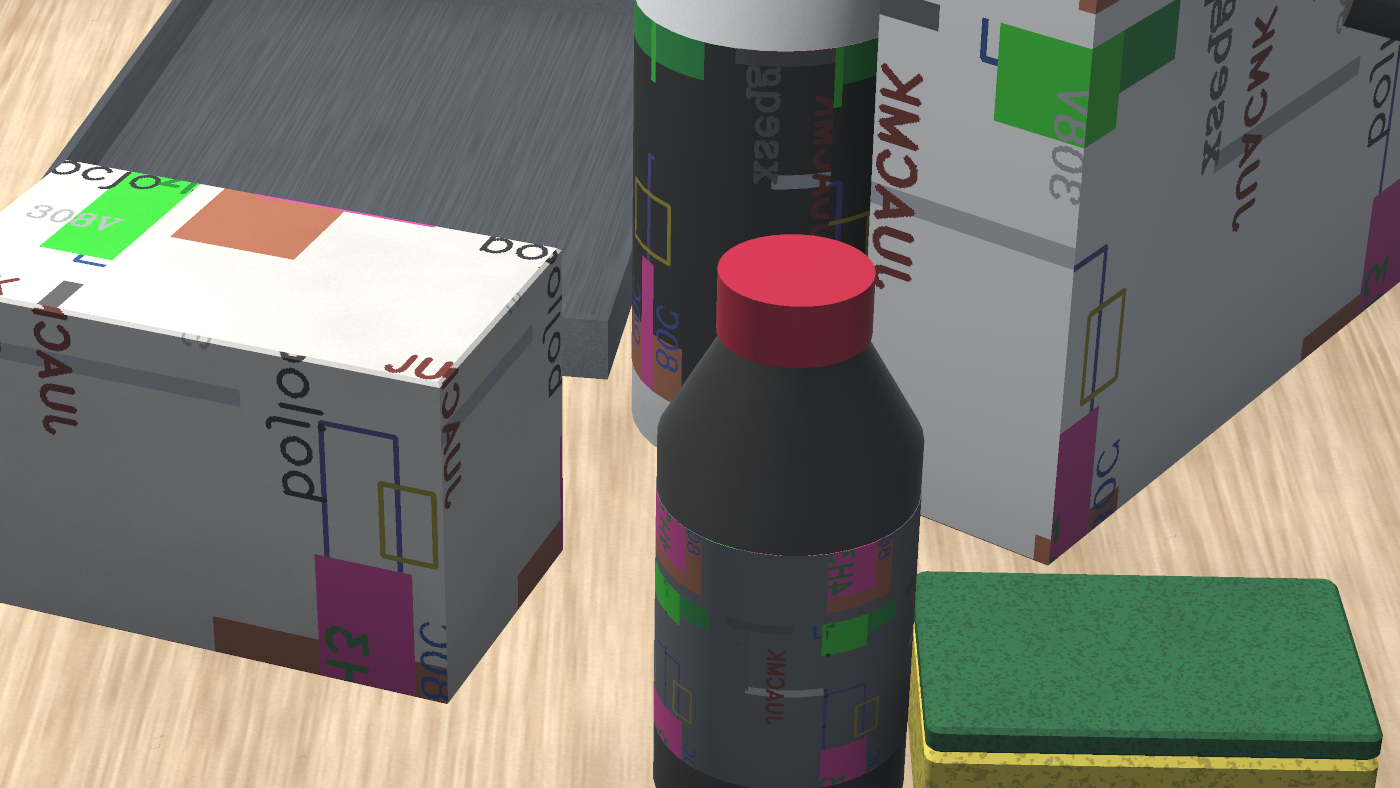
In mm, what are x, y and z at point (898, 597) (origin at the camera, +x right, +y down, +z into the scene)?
(39, 40, 615)

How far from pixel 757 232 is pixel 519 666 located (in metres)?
0.117

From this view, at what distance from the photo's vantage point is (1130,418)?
0.735 meters

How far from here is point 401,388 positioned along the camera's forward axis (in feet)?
2.090

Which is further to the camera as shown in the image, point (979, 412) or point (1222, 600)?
point (979, 412)

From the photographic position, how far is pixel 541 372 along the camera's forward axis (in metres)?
0.690

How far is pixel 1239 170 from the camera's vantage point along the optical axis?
2.433 feet

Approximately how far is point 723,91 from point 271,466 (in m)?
0.137

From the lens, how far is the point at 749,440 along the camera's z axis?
1.943 ft

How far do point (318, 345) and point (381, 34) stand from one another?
1.149 ft

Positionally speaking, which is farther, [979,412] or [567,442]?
[567,442]

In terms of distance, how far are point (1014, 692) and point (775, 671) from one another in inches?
1.96

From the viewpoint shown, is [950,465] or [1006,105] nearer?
[1006,105]

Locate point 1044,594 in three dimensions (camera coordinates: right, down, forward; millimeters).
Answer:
(72, 42, 654)

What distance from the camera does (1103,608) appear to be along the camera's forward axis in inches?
25.58

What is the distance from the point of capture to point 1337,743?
24.10 inches

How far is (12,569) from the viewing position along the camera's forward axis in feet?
2.287
